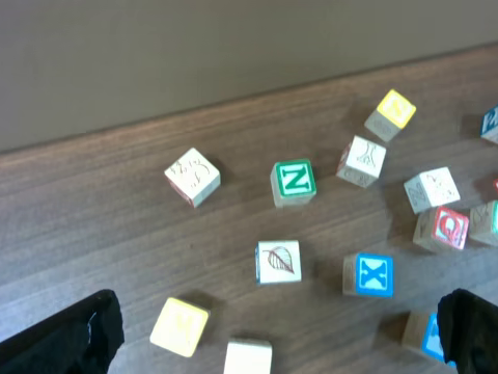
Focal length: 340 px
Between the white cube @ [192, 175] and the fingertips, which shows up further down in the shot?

The fingertips are further down in the shot.

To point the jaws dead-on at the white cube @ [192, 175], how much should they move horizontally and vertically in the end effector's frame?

The in-plane displacement from the gripper axis to the white cube @ [192, 175] amounts to 0.070 meters to the left and 0.032 meters down.

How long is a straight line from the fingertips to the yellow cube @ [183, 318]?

Around 0.156 meters, I'd say.

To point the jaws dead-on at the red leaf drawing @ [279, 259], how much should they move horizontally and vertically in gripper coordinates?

It's 0.004 meters to the left and 0.083 meters down.

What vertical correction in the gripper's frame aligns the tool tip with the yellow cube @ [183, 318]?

The gripper's vertical error to the yellow cube @ [183, 318], expressed in its own frame, is 0.105 meters down.

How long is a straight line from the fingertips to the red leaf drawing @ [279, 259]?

Around 0.152 meters, I'd say.

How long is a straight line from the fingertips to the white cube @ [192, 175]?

Around 0.181 meters, I'd say.

